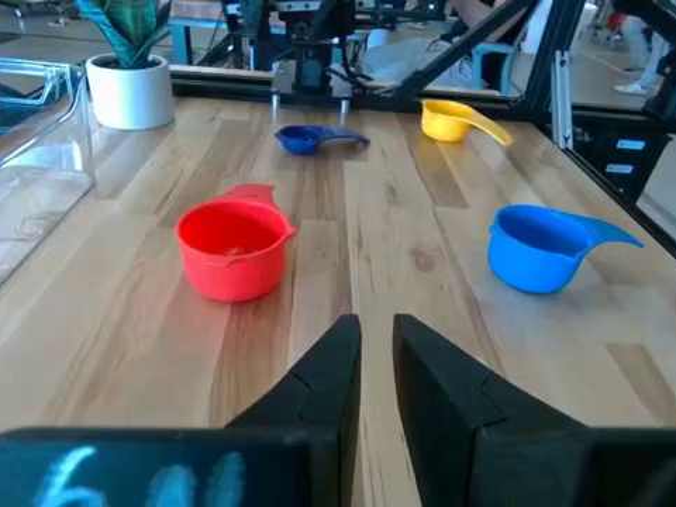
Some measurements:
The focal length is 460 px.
Which one is closer to the lens, the spot at column 300, row 330 or the spot at column 468, row 189, in this image? -> spot at column 300, row 330
Order the spot at column 75, row 175 and the spot at column 103, row 237 by distance to the camera: which is closest? -> spot at column 103, row 237
How far from the camera would you say the spot at column 73, row 175 is, in centimeters? A rough figure will do. Leave out the unit. -> 47
